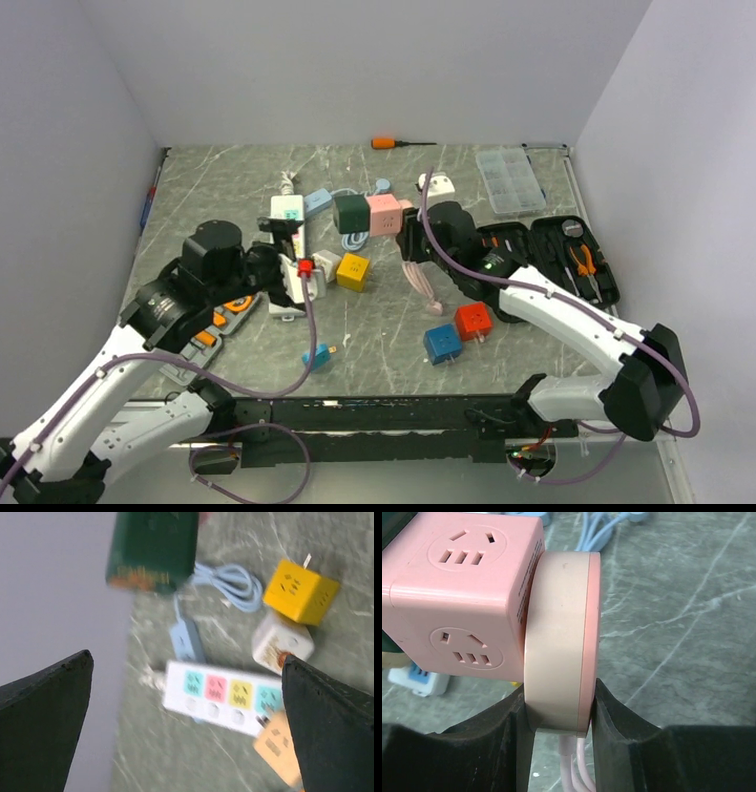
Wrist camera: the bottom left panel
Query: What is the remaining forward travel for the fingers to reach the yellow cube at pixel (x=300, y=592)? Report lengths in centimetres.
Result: 17.8 cm.
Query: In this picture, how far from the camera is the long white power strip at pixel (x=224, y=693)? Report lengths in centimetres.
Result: Roughly 44.7 cm from the viewpoint.
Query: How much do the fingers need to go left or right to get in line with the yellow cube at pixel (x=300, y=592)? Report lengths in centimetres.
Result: Best guess: 11.9 cm to the right.
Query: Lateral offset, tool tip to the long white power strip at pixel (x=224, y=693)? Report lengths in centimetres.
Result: I'd say 3.9 cm to the right.
